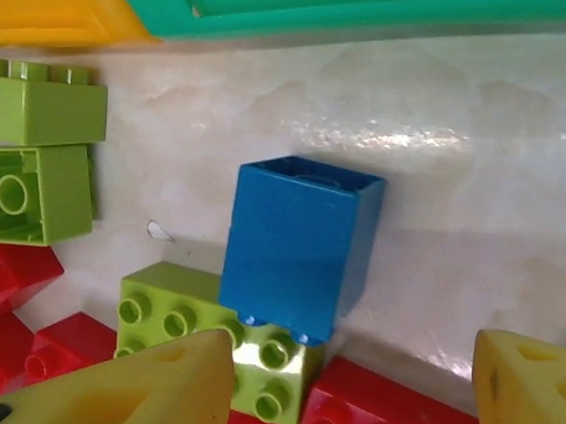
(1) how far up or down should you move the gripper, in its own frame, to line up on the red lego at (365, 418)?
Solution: down: 5 centimeters
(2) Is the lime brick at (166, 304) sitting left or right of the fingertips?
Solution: left
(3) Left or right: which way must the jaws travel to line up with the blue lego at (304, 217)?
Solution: left
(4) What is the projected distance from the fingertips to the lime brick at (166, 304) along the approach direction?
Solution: 5 centimeters
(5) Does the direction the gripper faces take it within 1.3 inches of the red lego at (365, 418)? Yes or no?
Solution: no
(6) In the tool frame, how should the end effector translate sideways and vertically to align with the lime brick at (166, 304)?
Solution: left: 6 centimeters, then down: 3 centimeters
